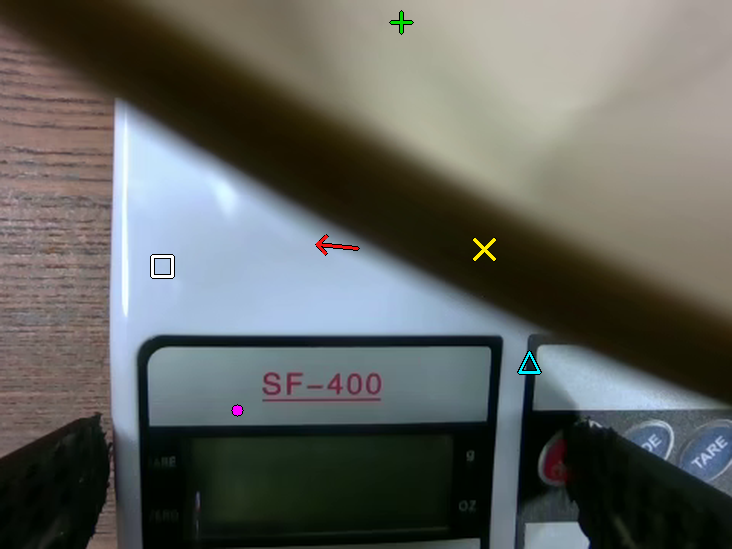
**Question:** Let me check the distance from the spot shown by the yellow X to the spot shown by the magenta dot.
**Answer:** Straight line: 2.2 in.

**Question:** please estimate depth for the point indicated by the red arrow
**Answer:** Close to 3.6 in.

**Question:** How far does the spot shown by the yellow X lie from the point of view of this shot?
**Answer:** The camera is 3.9 in from the spot shown by the yellow X.

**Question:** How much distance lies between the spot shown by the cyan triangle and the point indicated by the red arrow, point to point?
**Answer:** Looks like 1.8 in.

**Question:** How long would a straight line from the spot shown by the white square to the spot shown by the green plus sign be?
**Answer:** Estimated: 2.6 in.

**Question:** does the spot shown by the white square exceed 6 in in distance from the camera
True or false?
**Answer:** false

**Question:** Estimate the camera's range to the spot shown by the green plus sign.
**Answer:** Looks like 3.9 in.

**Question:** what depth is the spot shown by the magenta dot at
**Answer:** It's roughly 3.6 in from the lens.

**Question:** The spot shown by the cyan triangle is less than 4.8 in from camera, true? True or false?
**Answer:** true

